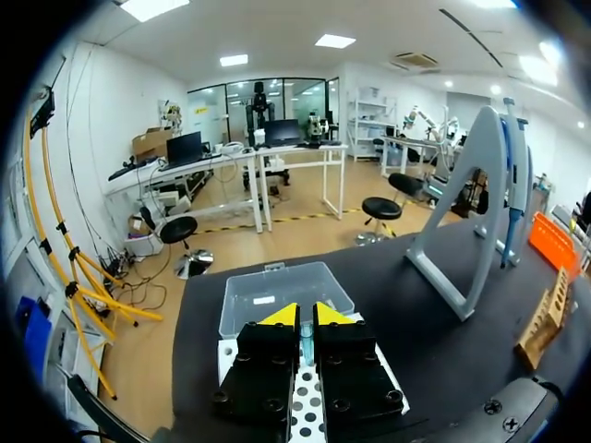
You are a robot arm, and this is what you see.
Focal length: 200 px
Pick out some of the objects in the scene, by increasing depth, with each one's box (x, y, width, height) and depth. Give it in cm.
- clear plastic box: [219, 262, 136, 78], 23.9 cm
- black stool: [388, 173, 35, 36], 129.4 cm
- black stool: [356, 197, 46, 49], 134.8 cm
- black stool: [160, 216, 53, 64], 138.5 cm
- black computer monitor: [166, 132, 37, 33], 139.8 cm
- black computer monitor: [264, 119, 37, 27], 175.7 cm
- black stool: [372, 138, 13, 16], 394.9 cm

